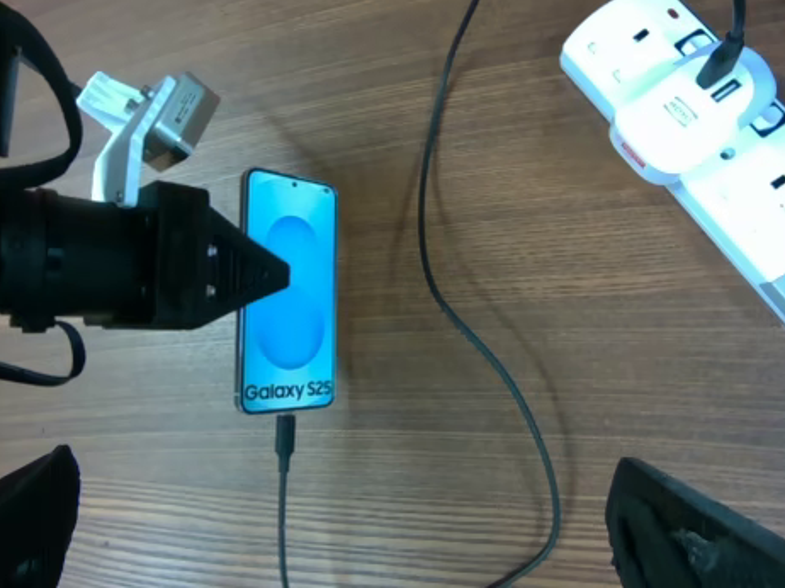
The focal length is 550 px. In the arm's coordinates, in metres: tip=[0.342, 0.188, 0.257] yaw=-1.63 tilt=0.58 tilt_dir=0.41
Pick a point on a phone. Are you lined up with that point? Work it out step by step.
Phone: pixel (286, 364)
Spot straight below the gripper: (465, 371)
Gap right in the image ~ -0.103 m
Gap up in the image ~ 0.004 m
Image right, in the arm's axes = (cos(yaw), sin(yaw)) = (cos(-1.63), sin(-1.63)) = (-0.059, -0.998)
Image up, in the arm's axes = (-sin(yaw), cos(yaw)) = (0.998, -0.059)
Move = gap right * image right + gap up * image up = -0.103 * (-0.059, -0.998) + 0.004 * (0.998, -0.059) = (0.010, 0.103) m
Target = tip + move = (0.342, 0.188) + (0.010, 0.103) = (0.352, 0.291) m
Length of the move = sqrt(0.010**2 + 0.103**2) = 0.103 m
Lined up (within 0.02 m)? 0.103 >= 0.02, so no
